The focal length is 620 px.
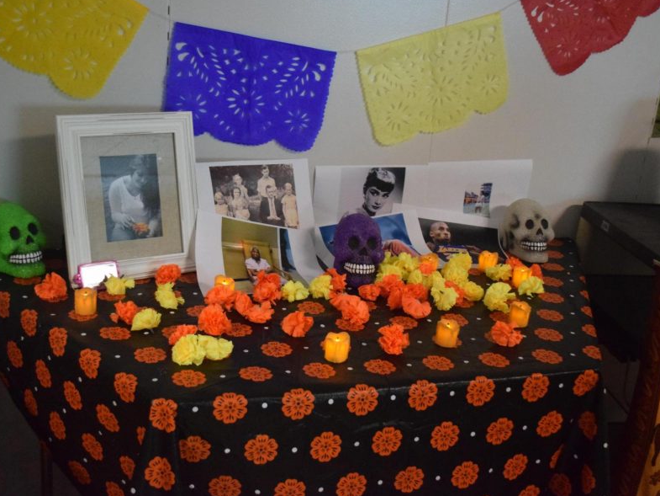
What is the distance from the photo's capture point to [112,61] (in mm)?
1254

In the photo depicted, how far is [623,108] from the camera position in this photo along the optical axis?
158 centimetres

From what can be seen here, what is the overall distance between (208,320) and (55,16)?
0.67 meters

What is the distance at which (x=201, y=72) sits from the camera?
130cm

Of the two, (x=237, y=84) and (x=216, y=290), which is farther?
(x=237, y=84)

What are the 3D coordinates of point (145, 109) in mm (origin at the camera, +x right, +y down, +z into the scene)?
(-388, -290, 1306)

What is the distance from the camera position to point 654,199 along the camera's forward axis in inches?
65.3

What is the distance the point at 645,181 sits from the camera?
164 centimetres

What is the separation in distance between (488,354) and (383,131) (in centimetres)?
63

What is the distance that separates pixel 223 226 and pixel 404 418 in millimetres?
582

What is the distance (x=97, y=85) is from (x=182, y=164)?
0.24 m

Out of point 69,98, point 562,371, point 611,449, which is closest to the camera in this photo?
point 562,371

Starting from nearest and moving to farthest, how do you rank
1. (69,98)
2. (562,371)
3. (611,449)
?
(562,371) < (69,98) < (611,449)

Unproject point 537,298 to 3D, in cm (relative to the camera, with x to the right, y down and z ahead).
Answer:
(42, 10, 127)

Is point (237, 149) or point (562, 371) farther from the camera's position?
point (237, 149)

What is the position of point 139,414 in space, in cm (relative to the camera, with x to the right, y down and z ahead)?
(-27, 24, 88)

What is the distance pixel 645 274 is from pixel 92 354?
145 centimetres

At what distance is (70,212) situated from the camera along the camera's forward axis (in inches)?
45.6

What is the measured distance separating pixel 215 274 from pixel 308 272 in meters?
0.20

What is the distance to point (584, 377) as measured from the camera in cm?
101

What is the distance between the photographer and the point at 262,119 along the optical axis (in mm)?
1378

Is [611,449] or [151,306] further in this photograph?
[611,449]

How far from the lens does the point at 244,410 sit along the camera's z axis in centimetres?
88
